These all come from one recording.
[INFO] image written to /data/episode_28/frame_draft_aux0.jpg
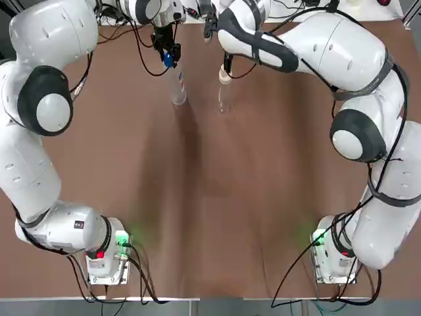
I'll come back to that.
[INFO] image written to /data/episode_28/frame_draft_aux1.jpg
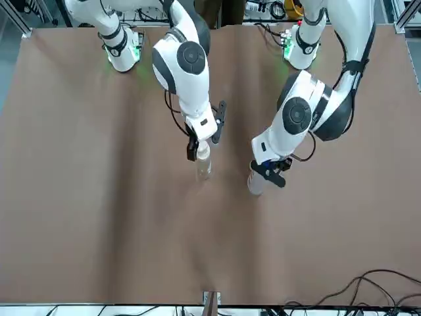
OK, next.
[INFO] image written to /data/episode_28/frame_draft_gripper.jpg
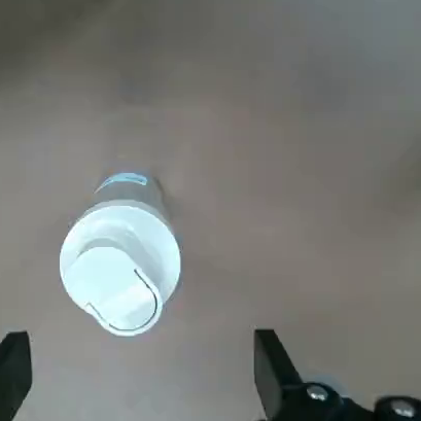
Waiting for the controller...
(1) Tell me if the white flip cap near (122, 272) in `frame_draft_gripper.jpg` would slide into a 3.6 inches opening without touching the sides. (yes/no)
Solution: Yes.
